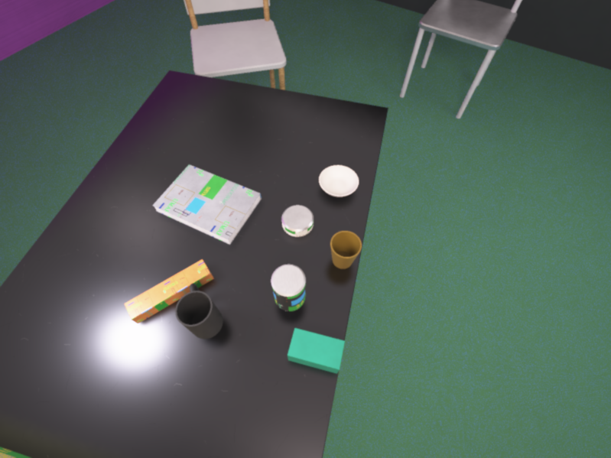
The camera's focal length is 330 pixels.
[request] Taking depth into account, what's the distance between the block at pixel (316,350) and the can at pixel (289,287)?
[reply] About 14.1 cm.
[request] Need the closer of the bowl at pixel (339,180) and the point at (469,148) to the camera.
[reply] The bowl at pixel (339,180).
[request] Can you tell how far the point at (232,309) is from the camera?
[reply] About 78.0 cm.
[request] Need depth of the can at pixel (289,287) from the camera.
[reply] About 69.4 cm.
